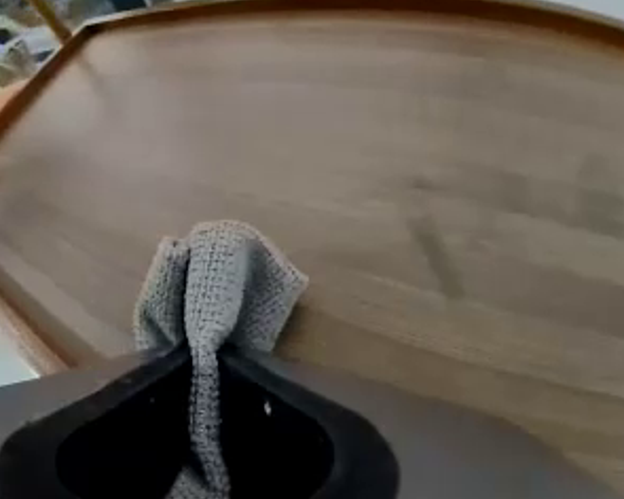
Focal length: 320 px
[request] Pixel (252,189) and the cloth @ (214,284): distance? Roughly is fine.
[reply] ~6 centimetres
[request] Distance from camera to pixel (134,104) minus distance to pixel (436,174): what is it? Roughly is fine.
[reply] ~5 centimetres
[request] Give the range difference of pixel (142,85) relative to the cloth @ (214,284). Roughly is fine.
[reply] ~9 centimetres
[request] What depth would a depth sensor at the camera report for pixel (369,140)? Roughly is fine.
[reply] ~15 centimetres
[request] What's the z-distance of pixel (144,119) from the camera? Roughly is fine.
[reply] ~18 centimetres
